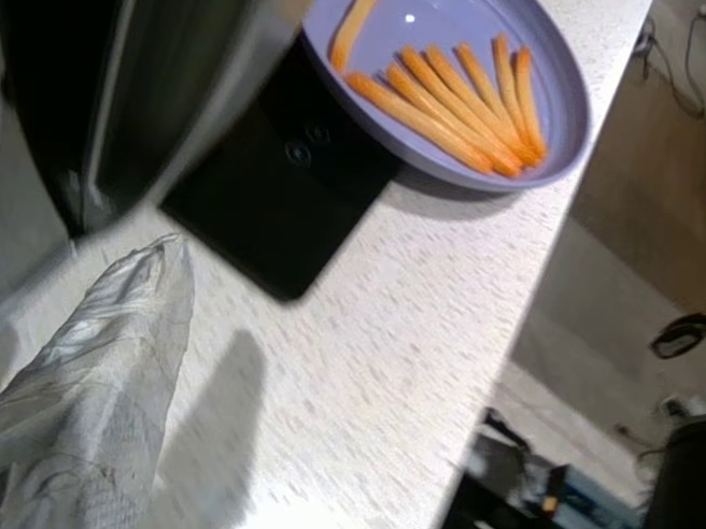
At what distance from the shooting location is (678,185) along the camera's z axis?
1.868 meters

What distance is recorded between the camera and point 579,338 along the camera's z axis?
1423 millimetres

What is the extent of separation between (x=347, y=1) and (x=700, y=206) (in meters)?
1.776

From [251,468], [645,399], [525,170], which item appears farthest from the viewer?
[645,399]

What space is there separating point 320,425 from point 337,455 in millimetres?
14

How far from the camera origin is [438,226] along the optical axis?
1.237 ft

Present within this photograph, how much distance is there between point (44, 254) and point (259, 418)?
100 millimetres

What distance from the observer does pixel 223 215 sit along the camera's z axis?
0.307 meters

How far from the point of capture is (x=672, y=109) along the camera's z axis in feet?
6.640

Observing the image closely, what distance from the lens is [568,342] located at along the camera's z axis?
1.402 meters

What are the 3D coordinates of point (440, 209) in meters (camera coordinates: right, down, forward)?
(0.048, -0.029, 0.382)

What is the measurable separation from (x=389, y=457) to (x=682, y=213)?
1768 millimetres

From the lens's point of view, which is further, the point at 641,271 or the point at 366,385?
the point at 641,271

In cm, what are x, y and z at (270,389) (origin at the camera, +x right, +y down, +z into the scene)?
(-3.3, 5.1, 28.5)

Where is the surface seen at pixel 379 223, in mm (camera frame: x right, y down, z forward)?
(14, -20, 358)

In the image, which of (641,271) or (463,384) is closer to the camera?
(463,384)

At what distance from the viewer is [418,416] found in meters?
0.314

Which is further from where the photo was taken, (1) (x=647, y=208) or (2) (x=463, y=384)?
(1) (x=647, y=208)

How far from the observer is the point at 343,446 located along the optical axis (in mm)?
288

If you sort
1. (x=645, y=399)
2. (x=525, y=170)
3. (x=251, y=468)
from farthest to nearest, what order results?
(x=645, y=399) → (x=525, y=170) → (x=251, y=468)

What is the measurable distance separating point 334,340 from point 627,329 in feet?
4.447

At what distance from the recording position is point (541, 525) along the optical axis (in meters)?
0.968

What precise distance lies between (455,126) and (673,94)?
193.7 cm
